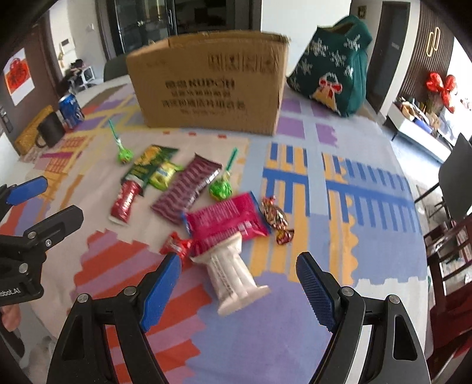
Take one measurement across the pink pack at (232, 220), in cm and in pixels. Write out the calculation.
Actual size: about 7.7 cm
Endpoints: (190, 234), (260, 212)
Apparent size = sqrt((260 - 190)^2 + (234 - 212)^2) = 73 px
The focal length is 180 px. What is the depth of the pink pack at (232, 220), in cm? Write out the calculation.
Depth = focal length * actual size / apparent size = 180 * 7.7 / 73 = 19.0 cm
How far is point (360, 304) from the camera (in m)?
0.057
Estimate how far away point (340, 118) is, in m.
0.319
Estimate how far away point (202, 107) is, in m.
0.241
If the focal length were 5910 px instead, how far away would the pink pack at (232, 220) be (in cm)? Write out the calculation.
Depth = focal length * actual size / apparent size = 5910 * 7.7 / 73 = 623.4 cm
